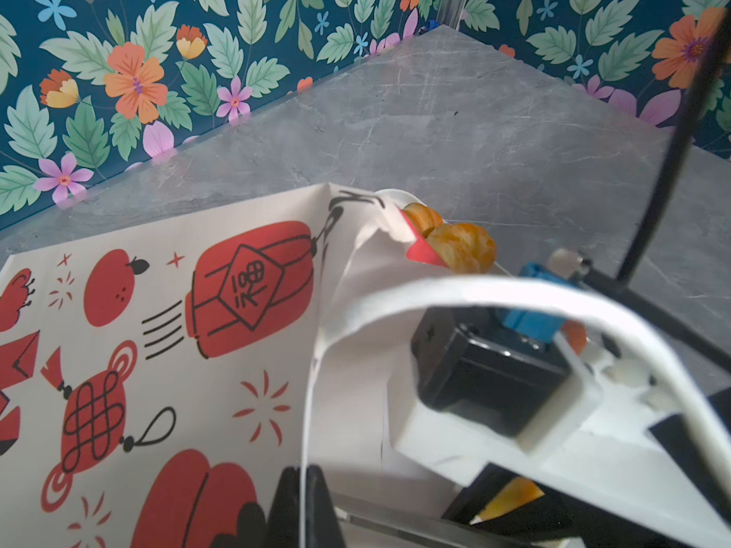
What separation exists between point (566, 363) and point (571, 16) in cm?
71.6

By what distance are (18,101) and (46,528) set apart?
1.292 feet

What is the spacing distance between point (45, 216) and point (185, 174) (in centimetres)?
16.5

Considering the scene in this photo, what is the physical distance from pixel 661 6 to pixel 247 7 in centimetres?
55.6

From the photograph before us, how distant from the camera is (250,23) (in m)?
0.451

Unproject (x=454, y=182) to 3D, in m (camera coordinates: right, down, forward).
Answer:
(0.104, -0.105, 0.465)

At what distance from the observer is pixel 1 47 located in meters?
0.281

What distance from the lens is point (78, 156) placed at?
37.5cm

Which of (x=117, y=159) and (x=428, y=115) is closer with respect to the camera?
(x=117, y=159)

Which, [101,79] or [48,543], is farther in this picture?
[101,79]

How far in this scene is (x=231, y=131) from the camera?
1.535ft

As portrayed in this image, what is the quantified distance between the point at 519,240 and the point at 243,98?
0.410 meters

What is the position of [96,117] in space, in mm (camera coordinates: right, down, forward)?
(-314, -171, 369)

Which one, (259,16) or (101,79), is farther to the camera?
(259,16)

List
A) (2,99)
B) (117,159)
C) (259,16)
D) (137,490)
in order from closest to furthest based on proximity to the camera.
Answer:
(137,490) → (2,99) → (117,159) → (259,16)

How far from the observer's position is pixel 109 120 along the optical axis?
15.00 inches

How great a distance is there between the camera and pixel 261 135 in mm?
470

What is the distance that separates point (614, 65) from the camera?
0.628 meters

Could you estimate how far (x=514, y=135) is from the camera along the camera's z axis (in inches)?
20.95

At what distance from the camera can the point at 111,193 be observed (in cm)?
37.8

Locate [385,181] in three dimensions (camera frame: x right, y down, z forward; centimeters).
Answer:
(1.9, -10.6, 45.0)

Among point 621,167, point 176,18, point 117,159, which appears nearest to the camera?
point 176,18

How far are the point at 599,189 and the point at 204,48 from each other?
0.514 metres
